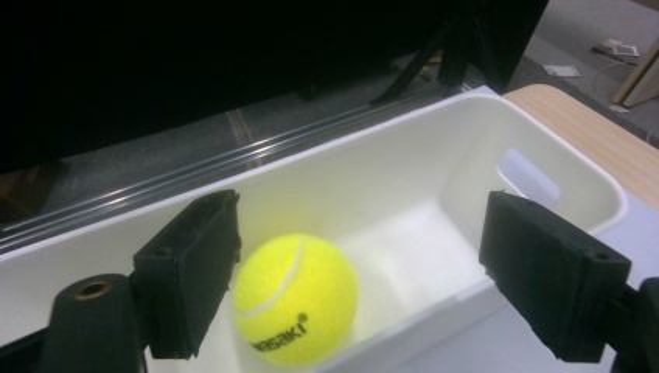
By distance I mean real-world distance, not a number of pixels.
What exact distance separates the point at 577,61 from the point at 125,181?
2020 millimetres

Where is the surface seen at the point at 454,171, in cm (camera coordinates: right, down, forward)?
(8.8, -1.1, 23.3)

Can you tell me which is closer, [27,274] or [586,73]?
[27,274]

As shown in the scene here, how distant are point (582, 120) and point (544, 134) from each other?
0.795 feet

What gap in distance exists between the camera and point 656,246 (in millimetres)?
235

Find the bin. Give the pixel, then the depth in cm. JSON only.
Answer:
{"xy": [543, 146], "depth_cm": 17.8}

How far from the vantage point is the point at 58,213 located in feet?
3.471

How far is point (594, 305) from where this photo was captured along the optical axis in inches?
2.67

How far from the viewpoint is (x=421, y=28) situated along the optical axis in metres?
1.207

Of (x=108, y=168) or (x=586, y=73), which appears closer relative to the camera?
(x=108, y=168)

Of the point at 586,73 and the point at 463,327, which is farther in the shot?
the point at 586,73

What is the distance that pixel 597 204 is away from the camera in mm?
155

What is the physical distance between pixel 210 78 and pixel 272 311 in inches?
38.15

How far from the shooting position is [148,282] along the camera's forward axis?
62 millimetres

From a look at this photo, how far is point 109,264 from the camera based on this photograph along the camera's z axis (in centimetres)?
15.8

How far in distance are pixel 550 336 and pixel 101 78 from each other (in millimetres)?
1052

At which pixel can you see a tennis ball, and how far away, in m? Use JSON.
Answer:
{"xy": [296, 299], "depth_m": 0.153}

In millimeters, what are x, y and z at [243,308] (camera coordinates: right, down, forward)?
(-40, 58, 160)

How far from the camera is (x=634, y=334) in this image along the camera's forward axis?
0.200 ft
